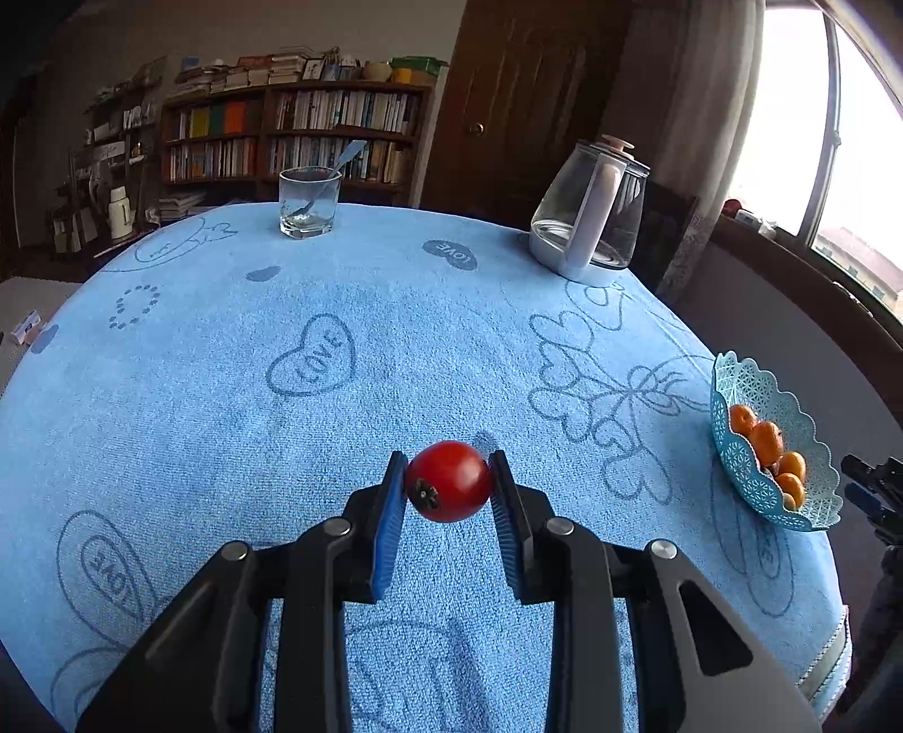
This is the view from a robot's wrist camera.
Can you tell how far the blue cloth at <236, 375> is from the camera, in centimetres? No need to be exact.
19

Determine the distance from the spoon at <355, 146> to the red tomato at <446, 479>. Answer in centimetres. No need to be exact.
34

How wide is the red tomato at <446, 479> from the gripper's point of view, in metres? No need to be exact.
0.03

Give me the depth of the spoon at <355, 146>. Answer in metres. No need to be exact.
0.29

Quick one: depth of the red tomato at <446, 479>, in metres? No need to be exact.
0.10

